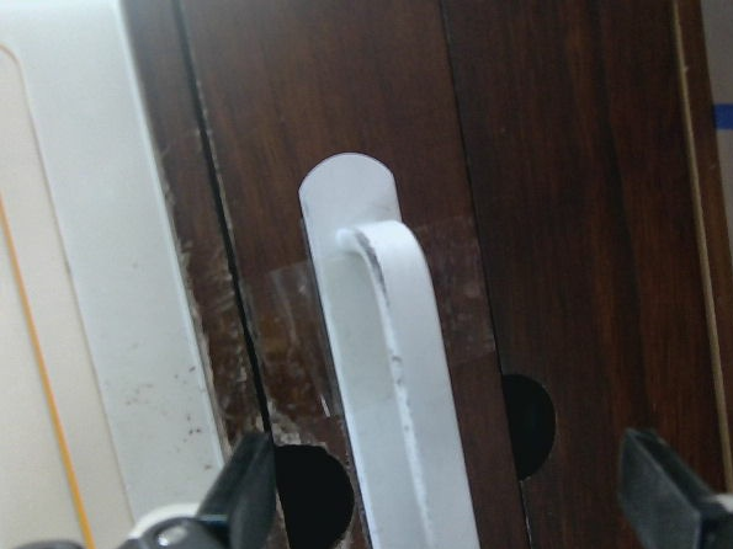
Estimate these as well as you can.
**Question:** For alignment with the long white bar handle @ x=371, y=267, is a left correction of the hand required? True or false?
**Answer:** true

